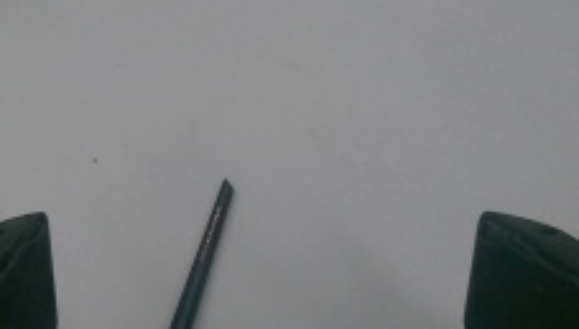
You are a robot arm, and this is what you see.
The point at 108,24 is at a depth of 26.4 centimetres.
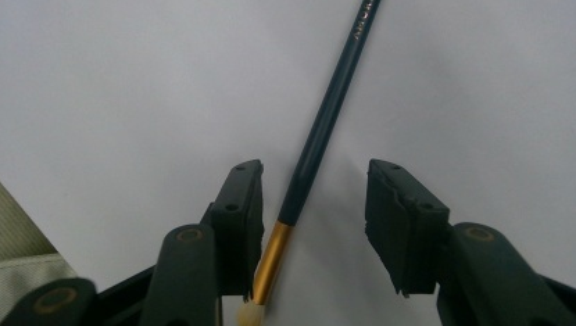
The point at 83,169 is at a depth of 12.4 centimetres.
